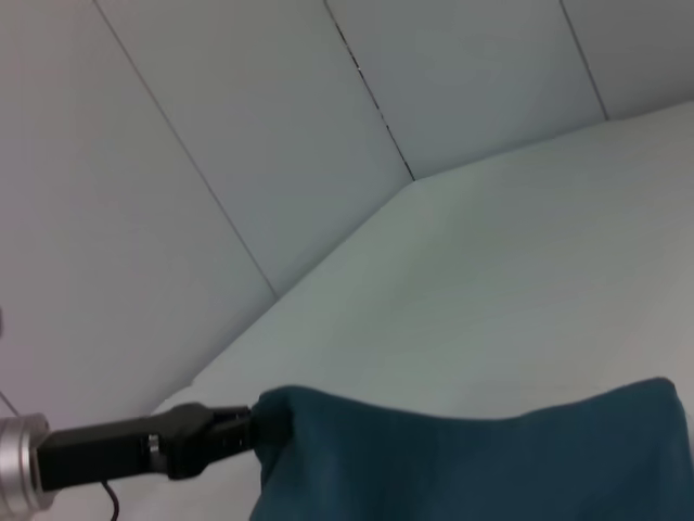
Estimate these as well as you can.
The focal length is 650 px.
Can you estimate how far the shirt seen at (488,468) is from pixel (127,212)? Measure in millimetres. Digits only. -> 657
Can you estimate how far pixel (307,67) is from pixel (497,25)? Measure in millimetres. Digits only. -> 327
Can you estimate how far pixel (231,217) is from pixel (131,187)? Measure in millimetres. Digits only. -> 162
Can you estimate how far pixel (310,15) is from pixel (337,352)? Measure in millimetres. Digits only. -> 666
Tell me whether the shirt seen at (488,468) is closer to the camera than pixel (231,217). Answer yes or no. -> yes
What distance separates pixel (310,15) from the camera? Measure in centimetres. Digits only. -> 113.9
